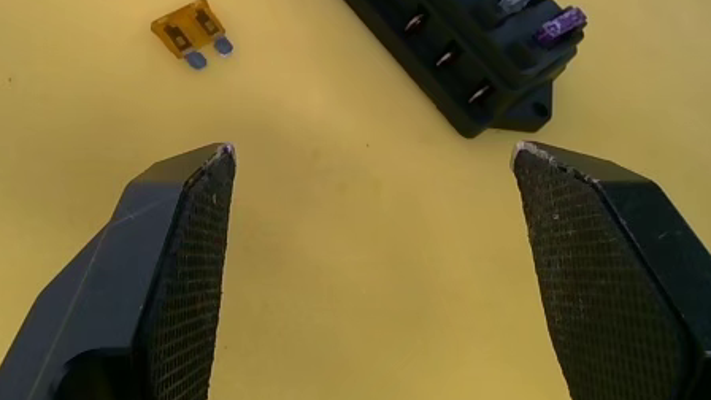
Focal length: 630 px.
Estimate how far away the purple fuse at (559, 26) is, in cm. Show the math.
True span ≈ 1.5 cm
Edges: (536, 39), (582, 14)
Span in the image = √((582 − 536)² + (39 − 14)²) = 52 px
Distance from the camera = focal length × true span / span in the image = 630 × 1.5 / 52 = 18.2 cm
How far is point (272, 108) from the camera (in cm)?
17.1
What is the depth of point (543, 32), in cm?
17.8
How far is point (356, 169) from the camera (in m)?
0.170
